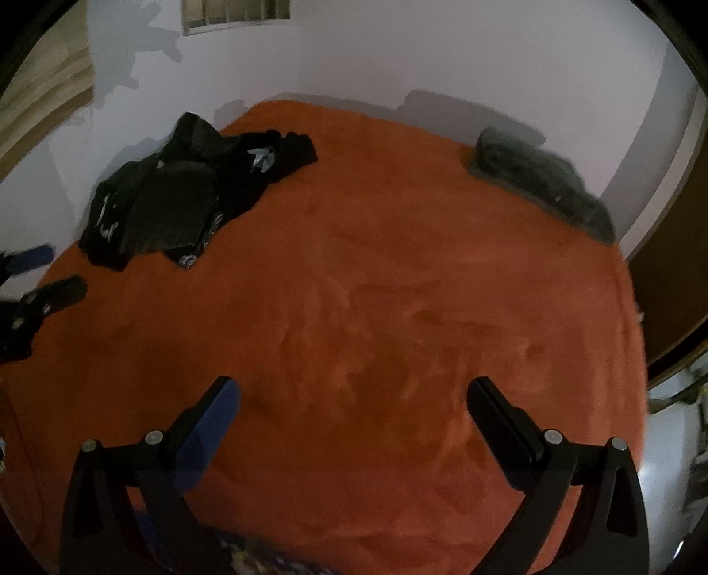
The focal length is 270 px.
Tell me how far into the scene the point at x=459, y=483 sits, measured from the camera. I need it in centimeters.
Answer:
26.1 centimeters.
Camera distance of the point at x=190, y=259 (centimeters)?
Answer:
41.3 centimeters.
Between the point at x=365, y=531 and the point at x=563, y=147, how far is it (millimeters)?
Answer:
1230 millimeters.
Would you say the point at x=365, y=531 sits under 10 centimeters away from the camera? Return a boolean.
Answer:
False
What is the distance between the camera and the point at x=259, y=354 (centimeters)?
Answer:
34.6 centimeters.
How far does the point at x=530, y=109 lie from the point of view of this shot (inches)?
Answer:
25.4 inches.
